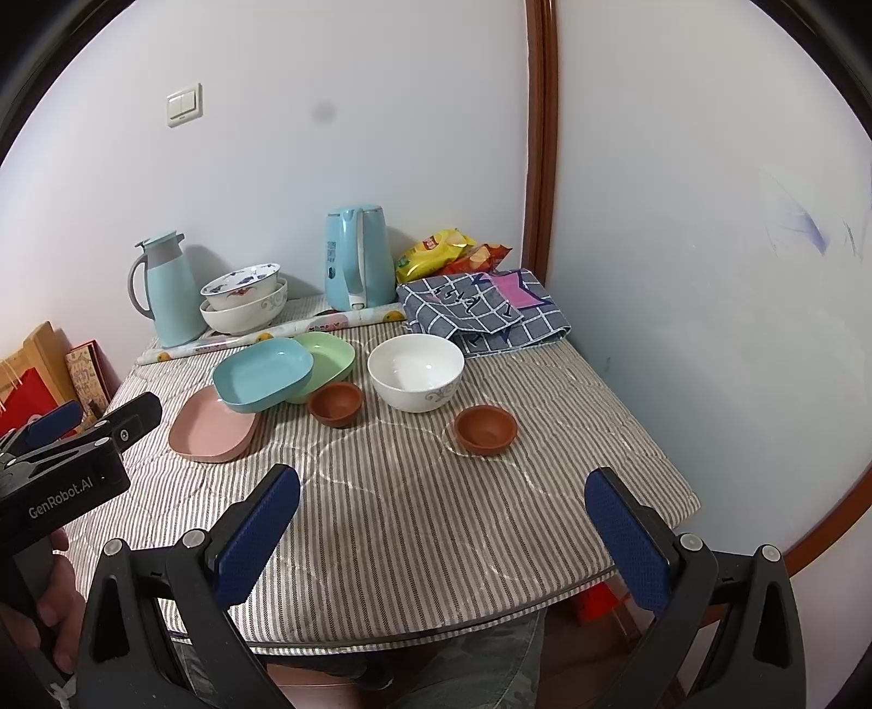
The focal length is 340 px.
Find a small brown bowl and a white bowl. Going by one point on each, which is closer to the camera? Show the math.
Small brown bowl: at (485, 429), depth ≈ 39.7 cm
White bowl: at (416, 372), depth ≈ 46.7 cm
Compare the depths: 39.7 < 46.7
Closer to the camera: small brown bowl
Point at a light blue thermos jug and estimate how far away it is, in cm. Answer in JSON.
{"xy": [174, 299], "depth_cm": 51.3}
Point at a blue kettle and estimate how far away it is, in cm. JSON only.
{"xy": [358, 279], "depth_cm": 55.5}
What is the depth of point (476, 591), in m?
0.253
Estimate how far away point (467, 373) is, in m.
0.498
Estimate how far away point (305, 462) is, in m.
0.363
